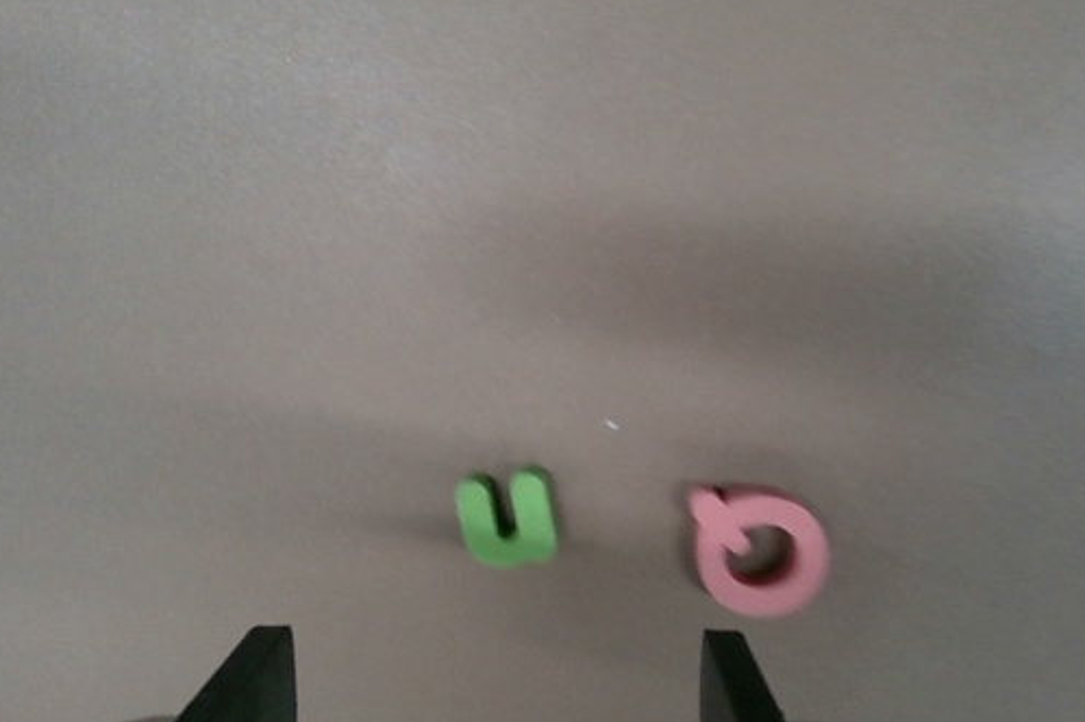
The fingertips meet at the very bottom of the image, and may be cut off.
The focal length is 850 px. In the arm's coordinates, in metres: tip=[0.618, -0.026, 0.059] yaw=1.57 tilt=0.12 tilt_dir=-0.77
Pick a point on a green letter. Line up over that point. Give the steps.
Green letter: pixel (507, 546)
Spot straight below the gripper: (526, 571)
Error right in the image ≈ -0.005 m
Error up in the image ≈ 0.007 m
Image right, in the arm's axes = (cos(yaw), sin(yaw)) = (cos(1.57), sin(1.57)) = (0.001, 1.000)
Image up, in the arm's axes = (-sin(yaw), cos(yaw)) = (-1.000, 0.001)
Move = error right · image right + error up · image up = -0.005 · (0.001, 1.000) + 0.007 · (-1.000, 0.001) = (-0.007, -0.005) m
Goal = tip + move = (0.618, -0.026) + (-0.007, -0.005) = (0.611, -0.031) m
Distance to move = √((-0.007)² + (-0.005)²) = 0.009 m
Lined up before the move (within 0.02 m)? 0.009 < 0.02, so yes
